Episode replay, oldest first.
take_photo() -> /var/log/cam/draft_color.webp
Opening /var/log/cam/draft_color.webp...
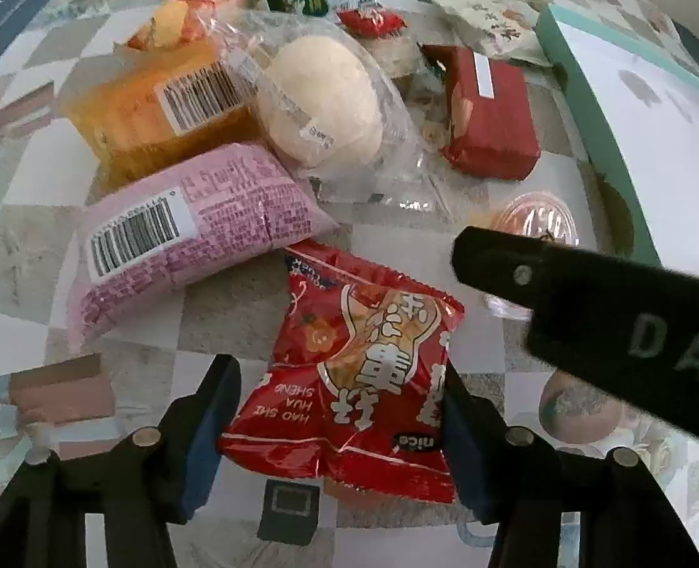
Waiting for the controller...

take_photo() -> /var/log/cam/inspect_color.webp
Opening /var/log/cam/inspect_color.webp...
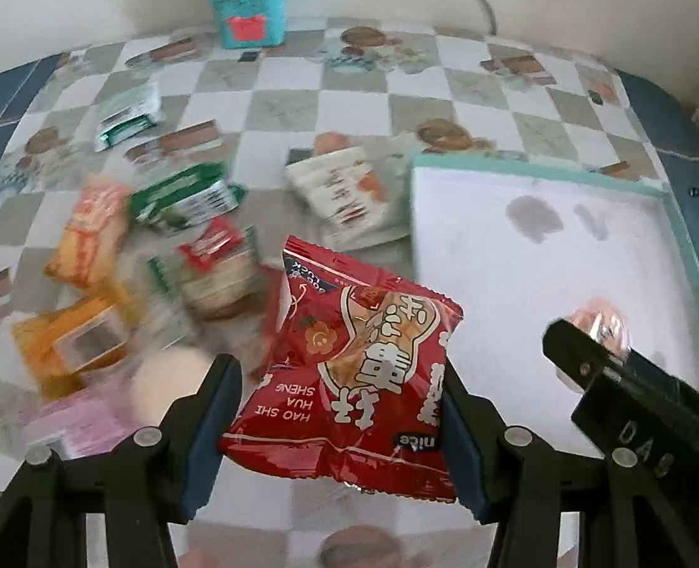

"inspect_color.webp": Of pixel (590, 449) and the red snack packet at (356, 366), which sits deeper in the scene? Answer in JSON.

{"answer": "pixel (590, 449)"}

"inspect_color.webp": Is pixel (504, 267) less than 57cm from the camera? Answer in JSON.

{"answer": true}

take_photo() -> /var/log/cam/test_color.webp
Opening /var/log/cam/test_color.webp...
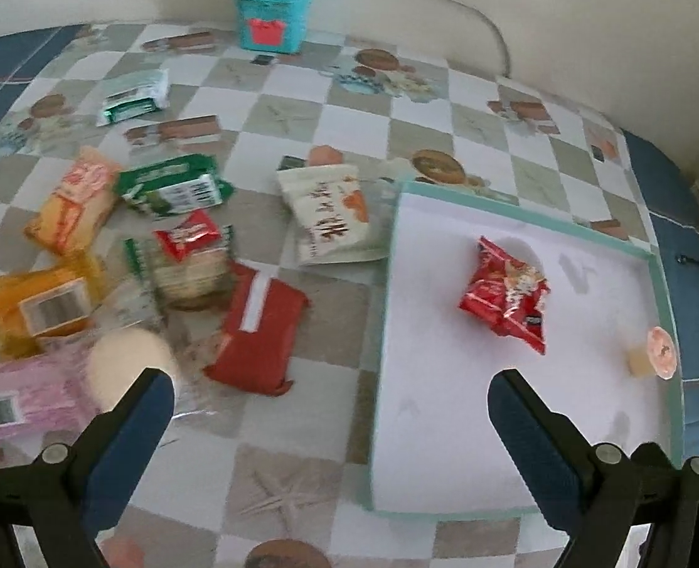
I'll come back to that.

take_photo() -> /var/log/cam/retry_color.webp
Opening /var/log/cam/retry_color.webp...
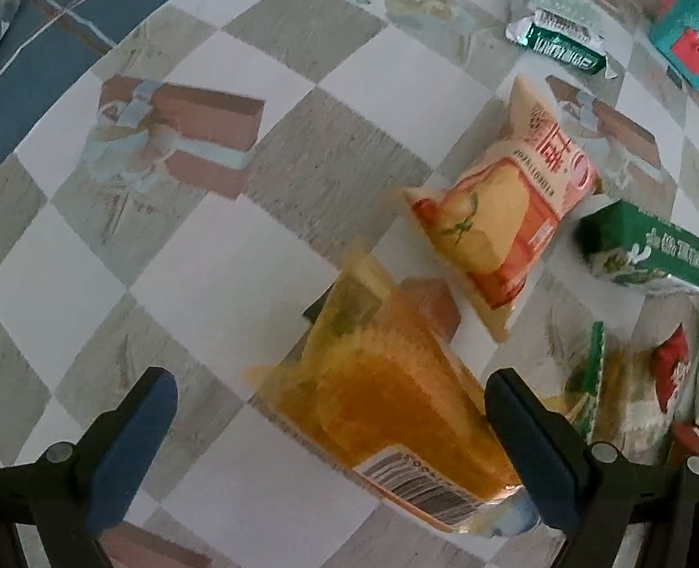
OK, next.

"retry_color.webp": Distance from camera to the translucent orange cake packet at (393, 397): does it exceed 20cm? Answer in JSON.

{"answer": false}

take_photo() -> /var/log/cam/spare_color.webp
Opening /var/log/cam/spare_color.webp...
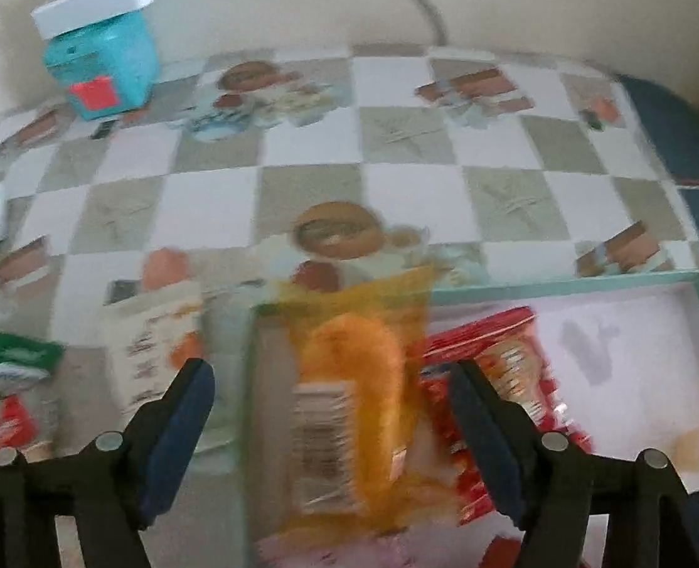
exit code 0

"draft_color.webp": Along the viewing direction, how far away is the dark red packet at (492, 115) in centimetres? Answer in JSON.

{"answer_cm": 16.2}

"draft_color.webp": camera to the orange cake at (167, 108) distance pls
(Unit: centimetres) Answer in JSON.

{"answer_cm": 13.4}

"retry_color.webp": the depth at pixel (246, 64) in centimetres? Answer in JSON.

{"answer_cm": 16.0}

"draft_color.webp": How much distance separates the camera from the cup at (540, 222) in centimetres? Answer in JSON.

{"answer_cm": 12.7}

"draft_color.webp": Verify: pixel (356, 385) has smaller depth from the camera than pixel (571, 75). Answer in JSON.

{"answer": true}

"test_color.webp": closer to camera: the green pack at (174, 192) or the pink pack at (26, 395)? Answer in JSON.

{"answer": "pink pack"}

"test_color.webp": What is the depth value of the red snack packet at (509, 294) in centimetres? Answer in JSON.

{"answer_cm": 24.4}

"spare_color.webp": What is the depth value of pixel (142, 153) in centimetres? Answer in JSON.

{"answer_cm": 24.8}

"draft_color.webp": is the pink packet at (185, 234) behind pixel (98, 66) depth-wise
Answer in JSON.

{"answer": false}

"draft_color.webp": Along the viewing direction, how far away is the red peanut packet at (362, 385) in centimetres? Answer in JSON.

{"answer_cm": 10.1}

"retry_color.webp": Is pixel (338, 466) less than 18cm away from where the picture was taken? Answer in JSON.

{"answer": true}

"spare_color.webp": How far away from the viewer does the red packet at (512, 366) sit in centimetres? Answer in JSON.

{"answer_cm": 14.6}

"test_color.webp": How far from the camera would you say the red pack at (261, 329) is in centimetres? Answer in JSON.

{"answer_cm": 22.0}

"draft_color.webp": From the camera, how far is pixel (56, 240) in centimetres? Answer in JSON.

{"answer_cm": 14.7}

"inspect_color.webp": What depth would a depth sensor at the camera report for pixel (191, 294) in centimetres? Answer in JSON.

{"answer_cm": 23.5}

